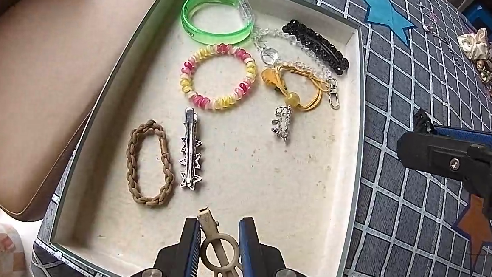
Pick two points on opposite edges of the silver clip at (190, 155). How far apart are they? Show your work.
True size ~ 6.6 cm
Edge pixels: (190, 108), (190, 189)
Size in pixels = 189 - 108 = 81 px
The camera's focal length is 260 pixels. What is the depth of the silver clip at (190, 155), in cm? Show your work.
Distance = focal length * true size / size in pixels = 260 * 6.6 / 81 = 21.2 cm
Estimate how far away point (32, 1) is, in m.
0.40
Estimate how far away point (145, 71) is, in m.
0.23
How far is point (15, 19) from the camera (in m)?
0.38
